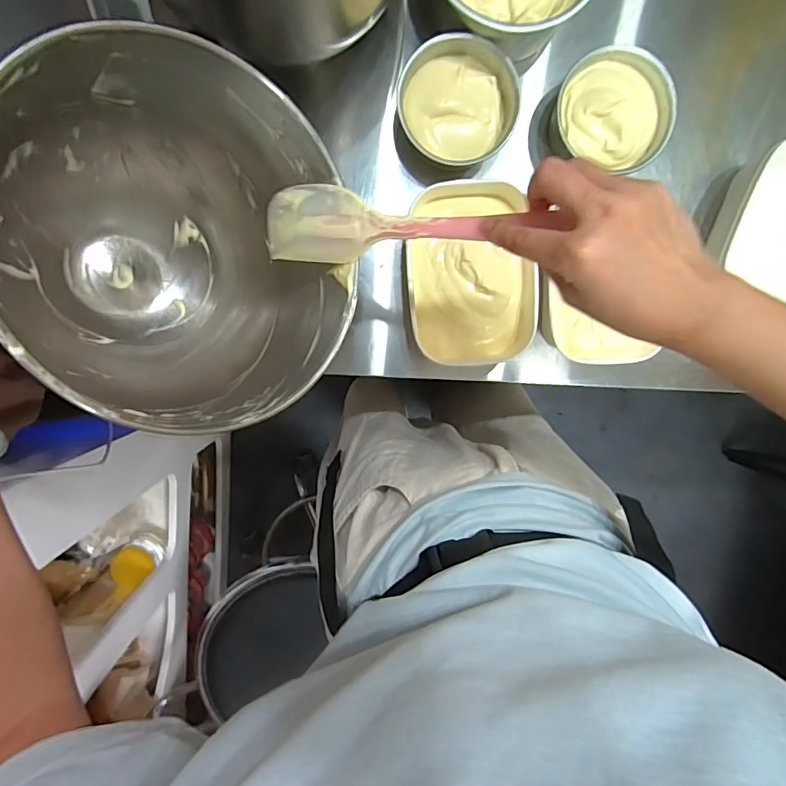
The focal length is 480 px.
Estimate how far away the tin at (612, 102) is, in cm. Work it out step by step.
Edges: (551, 117), (676, 117)
Actual size ≈ 11.8 cm
Apparent size = 676 - 551 = 125 px
Distance = focal length · actual size / apparent size = 480 · 11.8 / 125 = 45.3 cm
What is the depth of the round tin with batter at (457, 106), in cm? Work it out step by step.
Edges: (457, 33), (457, 177)
Actual size ≈ 13.6 cm
Apparent size = 177 - 33 = 144 px
Distance = focal length · actual size / apparent size = 480 · 13.6 / 144 = 45.3 cm
